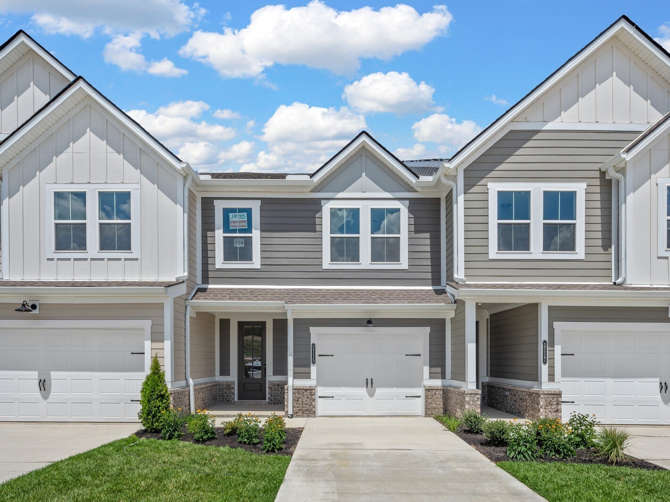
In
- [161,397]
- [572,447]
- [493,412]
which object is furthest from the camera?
[493,412]

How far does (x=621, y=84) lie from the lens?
15.0m

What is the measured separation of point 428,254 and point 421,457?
692 centimetres

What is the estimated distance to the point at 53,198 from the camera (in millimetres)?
15152

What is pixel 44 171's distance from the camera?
598 inches

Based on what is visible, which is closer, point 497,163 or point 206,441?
point 206,441

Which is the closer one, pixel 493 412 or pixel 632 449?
pixel 632 449

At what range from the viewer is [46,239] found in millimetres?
15075

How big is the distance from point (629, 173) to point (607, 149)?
0.83 m

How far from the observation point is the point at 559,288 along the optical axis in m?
14.1

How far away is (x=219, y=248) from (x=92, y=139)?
12.5 feet

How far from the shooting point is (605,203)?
585 inches

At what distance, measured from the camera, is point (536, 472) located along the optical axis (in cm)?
918

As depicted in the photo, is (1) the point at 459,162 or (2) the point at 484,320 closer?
(1) the point at 459,162

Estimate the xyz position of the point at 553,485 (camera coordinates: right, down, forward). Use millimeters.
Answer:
(2760, 2965, 8458)

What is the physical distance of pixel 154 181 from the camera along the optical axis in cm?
1512

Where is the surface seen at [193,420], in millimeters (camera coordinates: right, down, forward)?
(-2516, 3014, 11931)

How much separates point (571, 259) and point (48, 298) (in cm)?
1132

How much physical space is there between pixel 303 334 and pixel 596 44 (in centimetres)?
917

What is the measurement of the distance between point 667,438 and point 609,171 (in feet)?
18.6

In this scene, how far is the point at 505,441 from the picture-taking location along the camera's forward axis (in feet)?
36.7

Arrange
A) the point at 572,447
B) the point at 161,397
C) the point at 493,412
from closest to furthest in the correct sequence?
the point at 572,447 → the point at 161,397 → the point at 493,412

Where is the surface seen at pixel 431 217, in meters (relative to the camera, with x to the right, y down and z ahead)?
(2.37, -0.81, 16.44)
